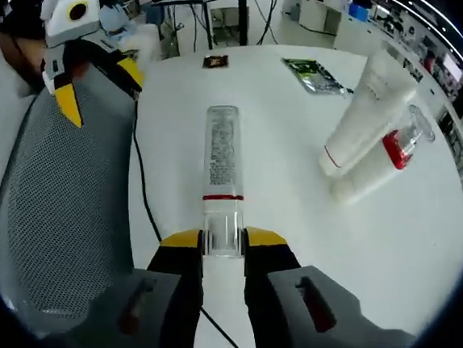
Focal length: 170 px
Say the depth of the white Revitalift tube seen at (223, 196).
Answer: About 11.0 cm
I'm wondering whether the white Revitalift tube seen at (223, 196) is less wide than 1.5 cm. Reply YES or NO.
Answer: NO
